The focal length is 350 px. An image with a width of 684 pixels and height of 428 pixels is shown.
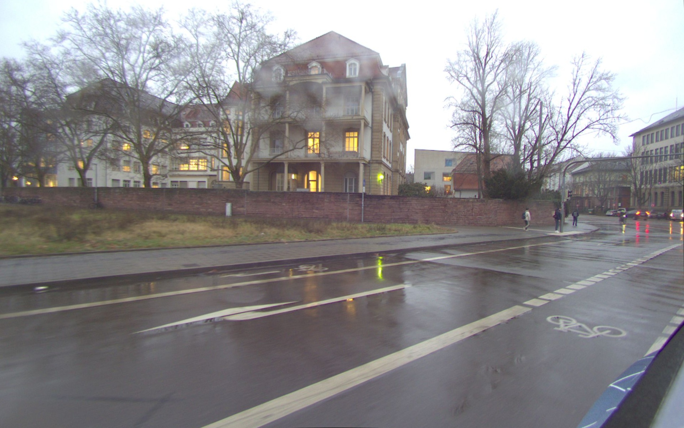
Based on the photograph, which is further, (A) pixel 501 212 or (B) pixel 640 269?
(A) pixel 501 212

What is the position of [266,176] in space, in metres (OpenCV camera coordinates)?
(-8.98, -4.13, 44.57)

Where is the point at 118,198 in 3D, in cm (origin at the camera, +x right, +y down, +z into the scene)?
(-2245, -110, 3634)

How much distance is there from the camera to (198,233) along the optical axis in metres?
12.9

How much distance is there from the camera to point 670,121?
73730 millimetres

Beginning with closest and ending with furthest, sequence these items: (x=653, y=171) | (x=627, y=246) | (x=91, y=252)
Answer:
(x=91, y=252), (x=627, y=246), (x=653, y=171)

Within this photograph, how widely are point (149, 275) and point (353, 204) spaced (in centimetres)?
2198

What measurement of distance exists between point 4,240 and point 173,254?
15.2 feet

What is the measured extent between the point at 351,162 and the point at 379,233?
2579 centimetres

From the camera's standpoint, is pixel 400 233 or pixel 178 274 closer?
pixel 178 274

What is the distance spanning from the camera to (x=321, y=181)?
1561 inches

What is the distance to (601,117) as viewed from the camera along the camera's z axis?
1150 inches

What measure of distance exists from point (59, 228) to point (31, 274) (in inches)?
268

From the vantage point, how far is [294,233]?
15.2 m

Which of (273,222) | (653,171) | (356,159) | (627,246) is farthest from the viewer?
(653,171)

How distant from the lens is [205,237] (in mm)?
12768

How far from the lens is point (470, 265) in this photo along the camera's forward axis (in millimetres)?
9770

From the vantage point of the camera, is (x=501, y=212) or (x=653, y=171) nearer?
(x=501, y=212)

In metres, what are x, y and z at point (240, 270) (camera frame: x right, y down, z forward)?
(-2.37, 1.43, 8.64)

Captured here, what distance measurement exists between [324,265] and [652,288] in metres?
7.10

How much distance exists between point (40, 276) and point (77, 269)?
2.26 ft

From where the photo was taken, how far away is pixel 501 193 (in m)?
30.5

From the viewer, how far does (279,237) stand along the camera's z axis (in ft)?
45.2
